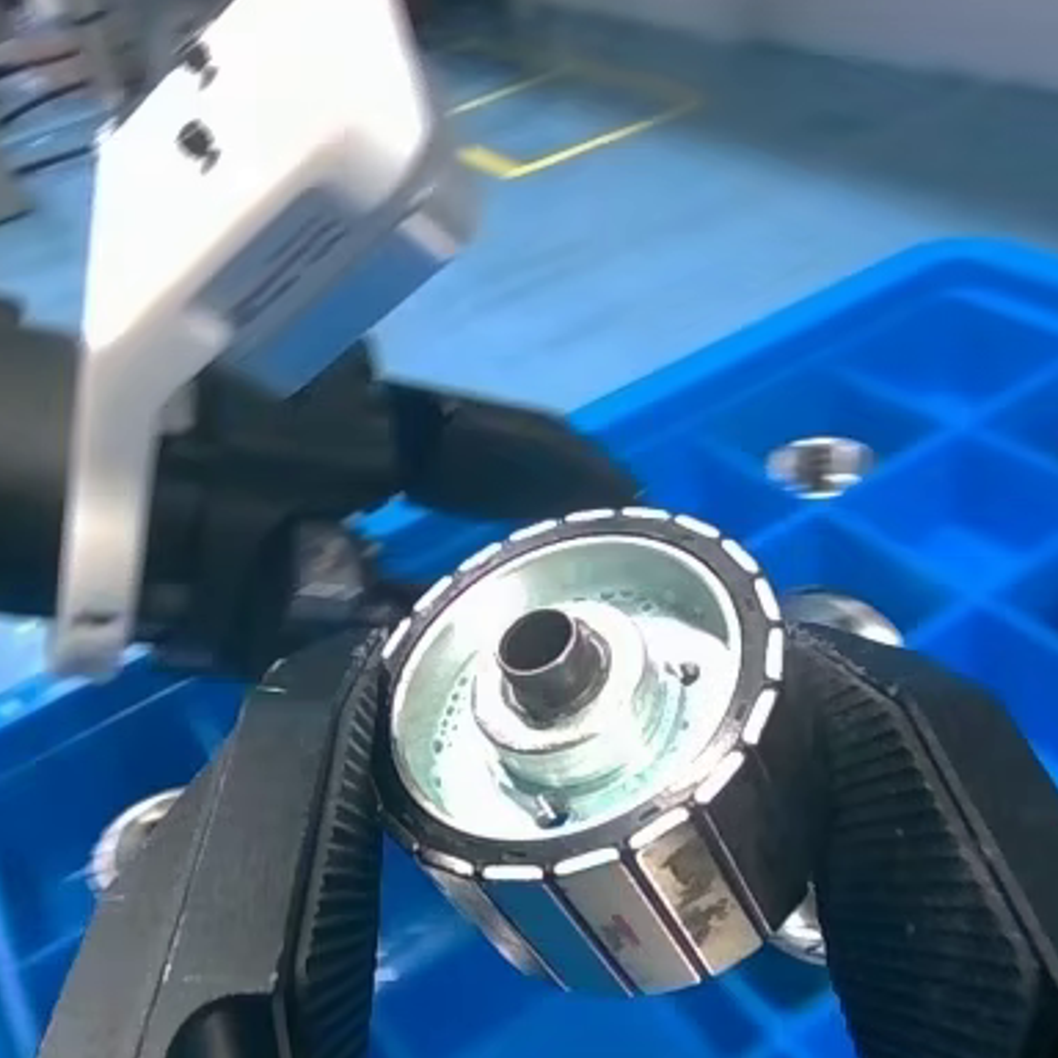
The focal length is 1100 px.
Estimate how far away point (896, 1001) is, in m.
0.073
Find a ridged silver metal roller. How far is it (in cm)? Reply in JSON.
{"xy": [596, 772], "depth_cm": 8.1}
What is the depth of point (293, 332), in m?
0.149
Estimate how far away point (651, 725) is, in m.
0.082
